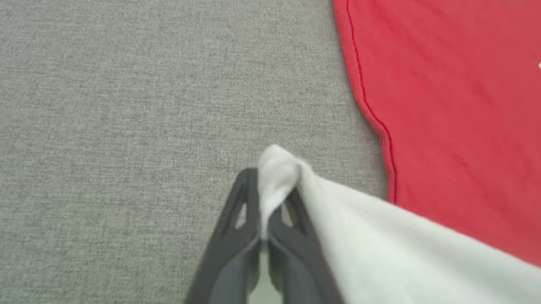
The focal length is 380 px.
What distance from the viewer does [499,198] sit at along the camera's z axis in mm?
159

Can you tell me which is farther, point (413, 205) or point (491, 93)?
point (491, 93)

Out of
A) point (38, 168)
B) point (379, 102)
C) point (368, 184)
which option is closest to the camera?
point (38, 168)

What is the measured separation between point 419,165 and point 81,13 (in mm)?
181

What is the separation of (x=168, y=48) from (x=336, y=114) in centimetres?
8.8

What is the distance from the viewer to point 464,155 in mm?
172

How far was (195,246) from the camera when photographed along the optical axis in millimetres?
126

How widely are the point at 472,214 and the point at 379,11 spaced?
136mm

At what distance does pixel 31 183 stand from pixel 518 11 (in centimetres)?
31.3

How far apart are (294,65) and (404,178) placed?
78mm

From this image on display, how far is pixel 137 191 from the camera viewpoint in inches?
5.27

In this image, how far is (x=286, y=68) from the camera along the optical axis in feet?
0.61

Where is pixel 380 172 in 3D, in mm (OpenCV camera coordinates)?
(45, 8, 159)

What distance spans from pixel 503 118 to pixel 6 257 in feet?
0.73

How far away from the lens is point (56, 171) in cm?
13.3

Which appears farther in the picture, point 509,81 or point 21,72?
point 509,81

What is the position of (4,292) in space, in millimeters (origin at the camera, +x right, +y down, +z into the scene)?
(-81, 43, 107)

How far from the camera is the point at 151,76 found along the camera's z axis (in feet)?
0.55

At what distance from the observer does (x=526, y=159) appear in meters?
0.18

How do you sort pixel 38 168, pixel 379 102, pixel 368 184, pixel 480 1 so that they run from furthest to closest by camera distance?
pixel 480 1 → pixel 379 102 → pixel 368 184 → pixel 38 168

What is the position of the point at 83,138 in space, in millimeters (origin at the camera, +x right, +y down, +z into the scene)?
(-73, -6, 143)

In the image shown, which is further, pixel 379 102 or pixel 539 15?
pixel 539 15

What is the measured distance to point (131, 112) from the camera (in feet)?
0.51
